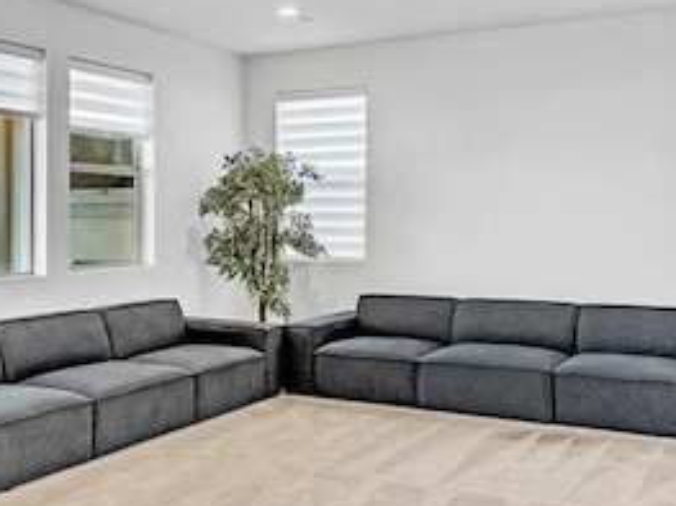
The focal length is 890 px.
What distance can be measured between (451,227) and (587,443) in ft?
7.28

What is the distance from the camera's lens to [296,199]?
6.70m

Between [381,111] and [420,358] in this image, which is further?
[381,111]

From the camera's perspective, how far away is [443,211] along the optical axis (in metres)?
6.73

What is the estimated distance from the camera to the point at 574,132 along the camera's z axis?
6.22 m

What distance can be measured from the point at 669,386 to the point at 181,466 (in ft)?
8.95

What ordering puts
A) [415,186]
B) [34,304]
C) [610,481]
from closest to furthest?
[610,481]
[34,304]
[415,186]

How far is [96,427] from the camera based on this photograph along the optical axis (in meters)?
4.49

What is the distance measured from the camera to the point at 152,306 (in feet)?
19.5

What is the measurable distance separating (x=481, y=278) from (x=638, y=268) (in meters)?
1.12

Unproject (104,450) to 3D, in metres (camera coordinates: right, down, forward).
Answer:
(-1.20, 1.01, 4.55)

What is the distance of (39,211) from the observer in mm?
5503

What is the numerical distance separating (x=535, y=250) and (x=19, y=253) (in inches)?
139

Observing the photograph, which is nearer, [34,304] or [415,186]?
[34,304]

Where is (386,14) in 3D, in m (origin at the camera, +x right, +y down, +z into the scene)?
(0.33, -1.63, 6.02)

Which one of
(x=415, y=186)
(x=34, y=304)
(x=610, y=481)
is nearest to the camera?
(x=610, y=481)

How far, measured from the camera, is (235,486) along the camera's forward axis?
4068 mm

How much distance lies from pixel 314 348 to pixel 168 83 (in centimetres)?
226

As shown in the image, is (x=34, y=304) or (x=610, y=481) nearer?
(x=610, y=481)

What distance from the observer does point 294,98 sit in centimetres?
730

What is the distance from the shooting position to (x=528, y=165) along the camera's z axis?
6.39m

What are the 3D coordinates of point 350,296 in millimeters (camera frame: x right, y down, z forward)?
(97, 346, 7160)

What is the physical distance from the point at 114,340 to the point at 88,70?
5.98ft
